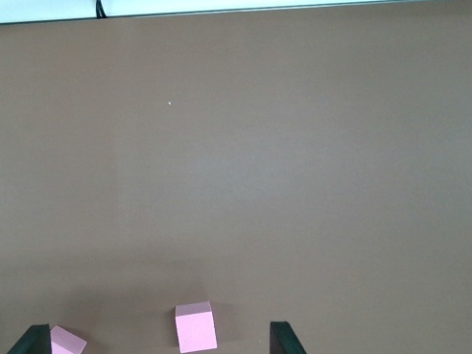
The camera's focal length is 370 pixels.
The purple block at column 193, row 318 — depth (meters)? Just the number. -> 0.597
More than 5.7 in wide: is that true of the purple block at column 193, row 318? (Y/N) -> N.
